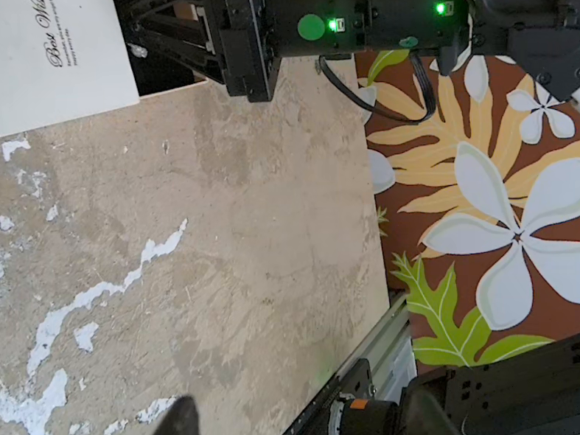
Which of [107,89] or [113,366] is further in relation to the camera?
[113,366]

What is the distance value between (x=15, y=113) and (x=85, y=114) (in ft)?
0.13

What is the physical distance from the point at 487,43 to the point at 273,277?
11.88 inches

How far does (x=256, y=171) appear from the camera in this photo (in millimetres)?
466

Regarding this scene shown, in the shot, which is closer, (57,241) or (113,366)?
(57,241)

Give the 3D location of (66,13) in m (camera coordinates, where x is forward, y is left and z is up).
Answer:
(0.252, 0.117, 0.101)

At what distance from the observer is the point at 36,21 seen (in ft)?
0.78

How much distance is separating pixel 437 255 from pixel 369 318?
171 millimetres

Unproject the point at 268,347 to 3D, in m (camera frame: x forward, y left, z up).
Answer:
(0.467, 0.018, -0.106)

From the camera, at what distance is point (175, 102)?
375 mm

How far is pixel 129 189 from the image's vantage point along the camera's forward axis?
0.33 meters

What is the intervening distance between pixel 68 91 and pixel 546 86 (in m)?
0.24

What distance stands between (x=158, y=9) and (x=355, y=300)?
448 mm

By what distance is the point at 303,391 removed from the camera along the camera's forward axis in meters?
0.52

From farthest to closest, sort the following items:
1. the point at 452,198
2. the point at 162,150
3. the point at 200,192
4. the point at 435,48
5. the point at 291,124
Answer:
1. the point at 452,198
2. the point at 291,124
3. the point at 200,192
4. the point at 162,150
5. the point at 435,48

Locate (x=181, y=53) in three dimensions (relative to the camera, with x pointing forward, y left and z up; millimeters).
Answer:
(299, 67, 96)

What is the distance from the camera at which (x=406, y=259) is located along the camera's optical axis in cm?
80.8

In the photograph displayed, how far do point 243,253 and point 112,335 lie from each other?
0.478ft

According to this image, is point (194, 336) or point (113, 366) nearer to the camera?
point (113, 366)

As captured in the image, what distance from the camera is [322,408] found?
0.54m

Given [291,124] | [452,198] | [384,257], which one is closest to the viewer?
[291,124]

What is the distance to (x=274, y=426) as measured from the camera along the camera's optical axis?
46.6 centimetres

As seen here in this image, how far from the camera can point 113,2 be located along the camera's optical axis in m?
0.28
